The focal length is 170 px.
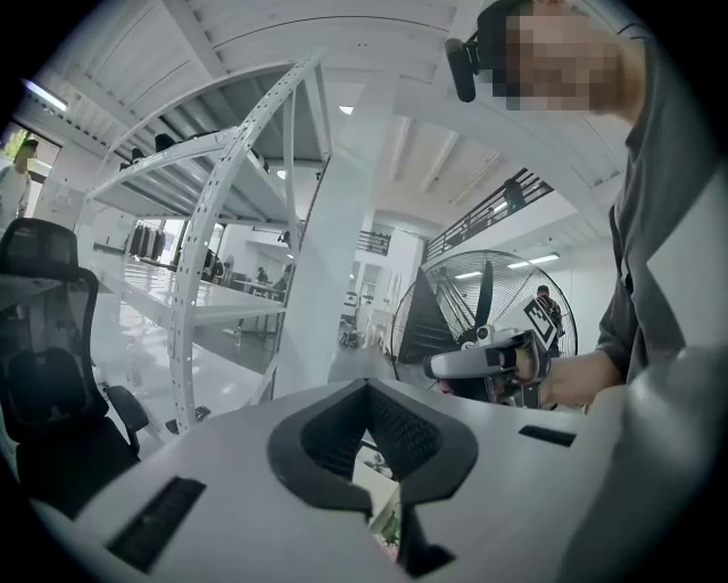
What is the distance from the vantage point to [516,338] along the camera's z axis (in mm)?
163

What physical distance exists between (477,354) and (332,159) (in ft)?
3.127

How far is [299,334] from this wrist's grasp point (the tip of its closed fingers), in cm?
65.2

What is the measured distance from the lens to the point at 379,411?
89mm

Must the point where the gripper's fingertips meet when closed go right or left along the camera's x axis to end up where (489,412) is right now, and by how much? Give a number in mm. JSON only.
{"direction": "right", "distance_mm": 40}

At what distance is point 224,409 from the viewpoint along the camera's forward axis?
0.470 metres

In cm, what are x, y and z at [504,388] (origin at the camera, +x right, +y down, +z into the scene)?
(18.5, 12.8, 17.0)

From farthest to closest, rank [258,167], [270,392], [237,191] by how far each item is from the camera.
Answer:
[270,392] → [237,191] → [258,167]

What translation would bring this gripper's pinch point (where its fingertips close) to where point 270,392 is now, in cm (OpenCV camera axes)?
(-45.9, 43.4, 59.3)

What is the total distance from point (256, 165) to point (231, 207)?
509mm

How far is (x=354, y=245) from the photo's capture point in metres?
0.710

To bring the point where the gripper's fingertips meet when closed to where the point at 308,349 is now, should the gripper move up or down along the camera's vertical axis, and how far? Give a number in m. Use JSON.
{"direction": "down", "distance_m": 0.189}

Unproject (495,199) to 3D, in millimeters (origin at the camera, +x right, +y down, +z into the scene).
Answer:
(2789, -1946, 2855)

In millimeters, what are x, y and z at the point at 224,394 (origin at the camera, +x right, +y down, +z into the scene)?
(-589, 437, 546)

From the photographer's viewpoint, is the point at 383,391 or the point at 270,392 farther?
the point at 270,392

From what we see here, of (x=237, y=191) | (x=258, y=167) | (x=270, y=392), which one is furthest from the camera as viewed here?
(x=270, y=392)

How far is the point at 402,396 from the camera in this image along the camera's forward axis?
0.268ft

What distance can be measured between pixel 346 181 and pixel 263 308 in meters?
0.662

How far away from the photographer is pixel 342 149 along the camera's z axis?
0.726m

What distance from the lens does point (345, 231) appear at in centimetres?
71.0

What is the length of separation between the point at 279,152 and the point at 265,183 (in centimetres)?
61.4

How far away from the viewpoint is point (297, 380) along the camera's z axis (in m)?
0.680

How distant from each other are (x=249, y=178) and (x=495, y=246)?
363.7 cm

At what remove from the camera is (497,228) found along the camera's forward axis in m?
2.605

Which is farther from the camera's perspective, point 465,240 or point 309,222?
point 465,240

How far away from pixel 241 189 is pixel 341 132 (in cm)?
61.5
